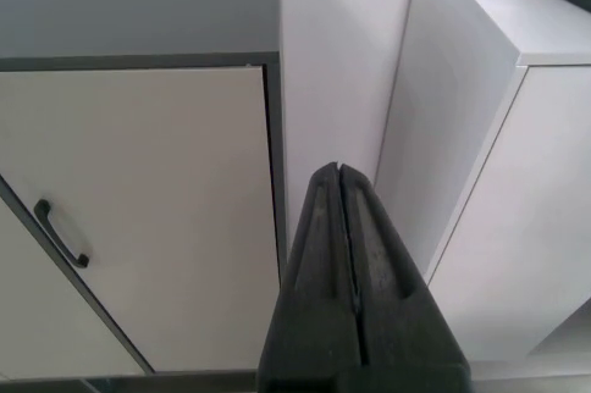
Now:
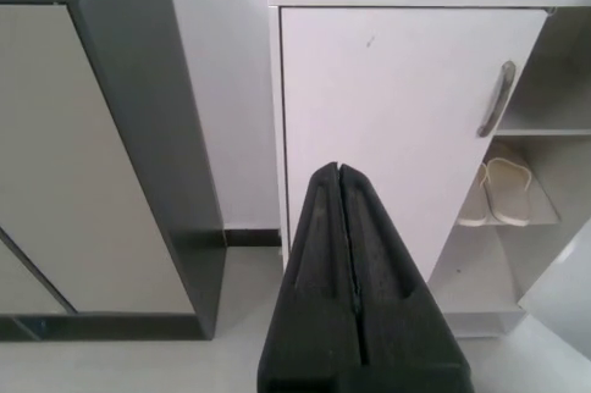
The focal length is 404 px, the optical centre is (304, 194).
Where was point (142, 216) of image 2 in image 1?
[267, 284]
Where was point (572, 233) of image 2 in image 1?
out of view
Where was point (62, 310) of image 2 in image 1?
[140, 371]
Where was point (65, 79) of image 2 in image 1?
[234, 150]
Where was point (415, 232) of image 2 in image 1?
[563, 287]
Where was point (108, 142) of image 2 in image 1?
[260, 214]
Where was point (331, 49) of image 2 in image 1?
[568, 111]
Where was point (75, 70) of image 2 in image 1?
[250, 140]
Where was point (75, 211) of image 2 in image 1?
[191, 282]
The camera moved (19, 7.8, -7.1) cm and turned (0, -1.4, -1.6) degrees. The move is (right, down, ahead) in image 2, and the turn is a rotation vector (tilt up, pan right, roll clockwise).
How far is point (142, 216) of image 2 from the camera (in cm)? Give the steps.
In image 1: (267, 284)
Lens distortion: small
With the camera's turn undone = (267, 284) rotated by (0, 1.4, 1.6) degrees = (274, 283)
Parallax in x = 274 - 142 = 132 px
Pixels from centre = 274 - 304 = -30 px
Depth = (focal length × move right - pixels from centre × move ahead) / parallax = (404 × 19 - (-30) × (-7.1)) / 132 = (7676 - 213) / 132 = 7463 / 132 = 56.5 cm
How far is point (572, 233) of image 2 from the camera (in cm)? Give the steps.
In image 1: out of view, so can't triangulate
Depth by eye ≈ 64.3 cm
